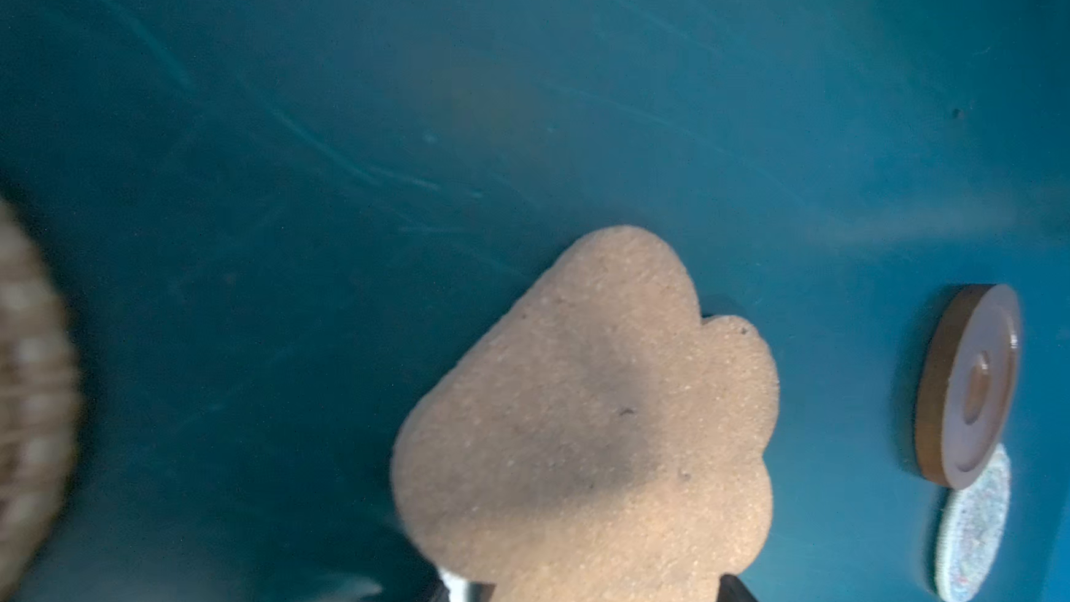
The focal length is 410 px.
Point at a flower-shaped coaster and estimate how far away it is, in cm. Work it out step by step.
Location: (583, 480)
Opposite edges: (493, 591), (752, 326)
Apparent span = sqrt((752 - 493)^2 + (591 - 326)^2) = 371 px
True span: about 9.6 cm
Depth = focal length * true span / apparent span = 410 * 9.6 / 371 = 10.6 cm
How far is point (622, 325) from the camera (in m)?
0.101
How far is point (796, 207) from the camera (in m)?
0.138
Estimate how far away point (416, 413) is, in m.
0.081
